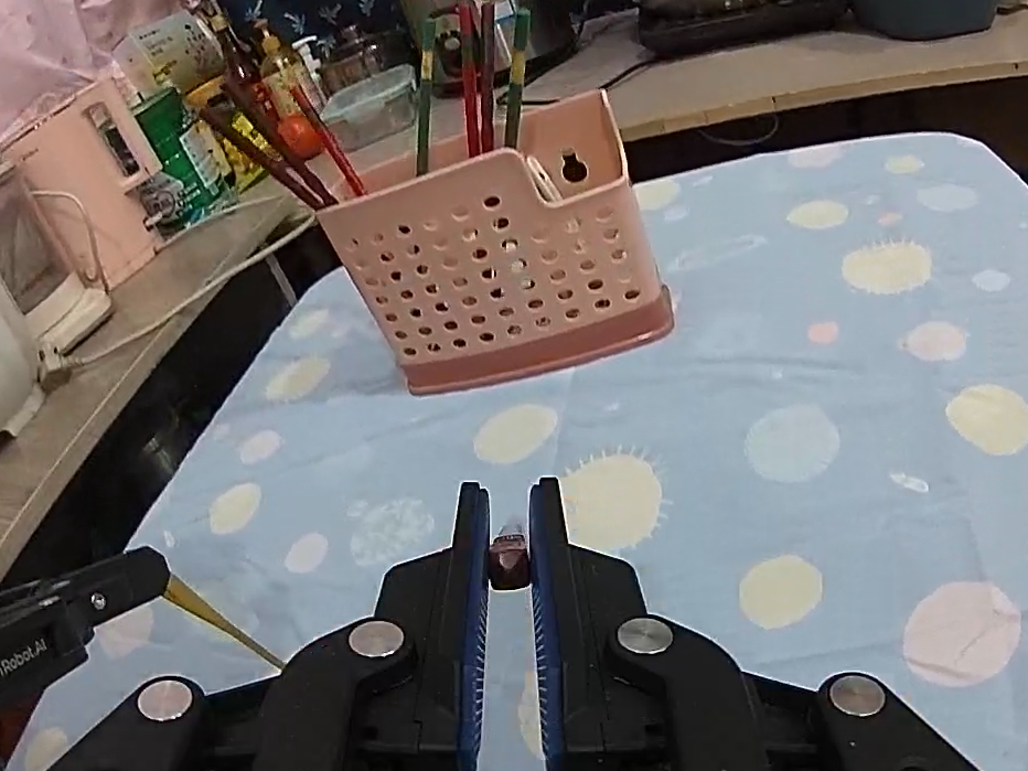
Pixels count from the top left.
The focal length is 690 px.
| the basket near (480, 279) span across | 180 millimetres. |
